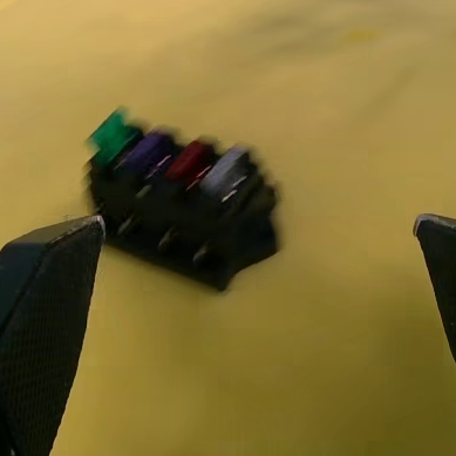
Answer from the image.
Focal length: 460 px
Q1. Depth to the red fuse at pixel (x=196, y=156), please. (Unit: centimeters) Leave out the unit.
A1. 16.5

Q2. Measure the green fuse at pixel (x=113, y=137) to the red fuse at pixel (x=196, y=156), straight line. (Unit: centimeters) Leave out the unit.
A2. 3.5

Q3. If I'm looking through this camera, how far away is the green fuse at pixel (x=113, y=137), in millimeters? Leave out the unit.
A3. 175

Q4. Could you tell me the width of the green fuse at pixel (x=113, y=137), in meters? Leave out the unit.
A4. 0.012

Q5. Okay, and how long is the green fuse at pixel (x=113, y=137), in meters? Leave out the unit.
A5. 0.017

